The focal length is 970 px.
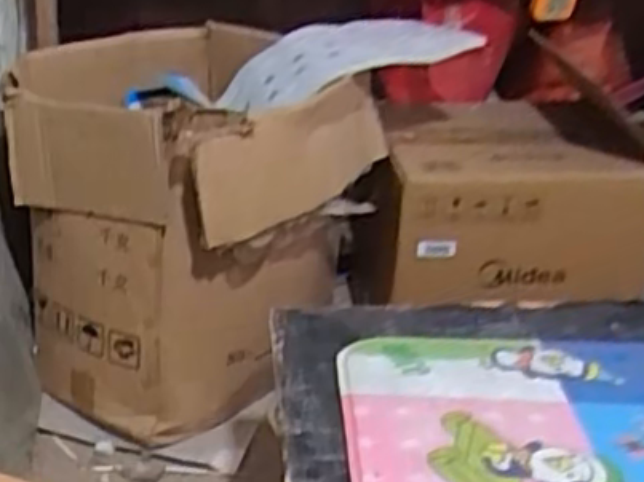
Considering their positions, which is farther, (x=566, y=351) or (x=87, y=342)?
(x=87, y=342)

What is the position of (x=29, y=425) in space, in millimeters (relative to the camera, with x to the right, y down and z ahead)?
(-398, 251, 1264)

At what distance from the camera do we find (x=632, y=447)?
0.881 meters

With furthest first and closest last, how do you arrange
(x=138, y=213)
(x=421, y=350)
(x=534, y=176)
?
1. (x=534, y=176)
2. (x=138, y=213)
3. (x=421, y=350)

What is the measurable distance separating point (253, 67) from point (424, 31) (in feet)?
0.830

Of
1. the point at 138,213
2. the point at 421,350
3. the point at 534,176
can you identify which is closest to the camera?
the point at 421,350

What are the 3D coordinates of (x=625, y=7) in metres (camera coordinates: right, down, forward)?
(0.504, -0.392, 1.786)

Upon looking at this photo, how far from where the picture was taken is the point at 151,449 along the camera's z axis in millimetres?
1282

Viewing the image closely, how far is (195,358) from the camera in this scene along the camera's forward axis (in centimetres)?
119.0

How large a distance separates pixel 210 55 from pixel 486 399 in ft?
2.444

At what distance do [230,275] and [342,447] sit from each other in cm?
37.6

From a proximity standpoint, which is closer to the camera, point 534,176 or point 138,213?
point 138,213

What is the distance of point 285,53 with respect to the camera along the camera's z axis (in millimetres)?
1380

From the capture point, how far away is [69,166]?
4.101ft

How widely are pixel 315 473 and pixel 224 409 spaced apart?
0.512m

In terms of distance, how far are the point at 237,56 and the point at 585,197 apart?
1.739ft

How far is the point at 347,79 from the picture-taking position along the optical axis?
1302 millimetres

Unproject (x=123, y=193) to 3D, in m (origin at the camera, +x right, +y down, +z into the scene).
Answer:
(-0.256, -0.061, 1.235)

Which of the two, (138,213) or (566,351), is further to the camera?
(138,213)

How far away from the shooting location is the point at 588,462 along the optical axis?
0.853m

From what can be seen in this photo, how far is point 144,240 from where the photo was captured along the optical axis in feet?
3.817

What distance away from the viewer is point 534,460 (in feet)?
2.796

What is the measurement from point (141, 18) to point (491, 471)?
3.616ft
